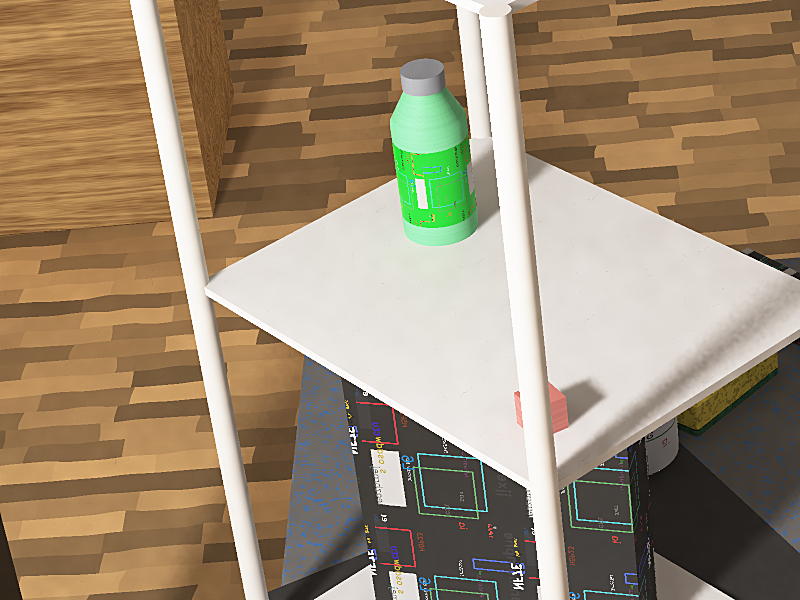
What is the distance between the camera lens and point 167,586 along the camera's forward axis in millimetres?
2974

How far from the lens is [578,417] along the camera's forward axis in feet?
4.95

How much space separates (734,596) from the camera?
1845 mm

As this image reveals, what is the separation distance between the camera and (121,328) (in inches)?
136.80

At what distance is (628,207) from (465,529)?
0.27m

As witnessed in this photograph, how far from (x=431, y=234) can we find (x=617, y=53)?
93.10 inches

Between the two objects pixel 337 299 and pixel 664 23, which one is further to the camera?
pixel 664 23

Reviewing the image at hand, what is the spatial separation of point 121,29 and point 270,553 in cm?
91.5

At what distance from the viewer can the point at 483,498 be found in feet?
5.76

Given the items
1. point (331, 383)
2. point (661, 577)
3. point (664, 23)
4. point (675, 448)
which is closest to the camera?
point (661, 577)

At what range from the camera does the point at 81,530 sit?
3088 millimetres

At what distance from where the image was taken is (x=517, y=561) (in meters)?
1.78

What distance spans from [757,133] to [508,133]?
2480mm

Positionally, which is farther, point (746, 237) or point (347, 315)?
point (746, 237)

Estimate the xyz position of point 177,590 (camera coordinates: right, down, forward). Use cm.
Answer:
(-27.2, 35.5, 296.5)

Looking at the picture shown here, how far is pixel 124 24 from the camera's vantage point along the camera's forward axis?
352.6cm

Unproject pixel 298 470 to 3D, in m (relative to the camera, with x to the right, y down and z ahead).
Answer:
(-0.085, 0.144, 2.043)

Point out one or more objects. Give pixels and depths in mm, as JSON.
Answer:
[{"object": "bottle", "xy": [432, 158], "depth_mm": 1657}]
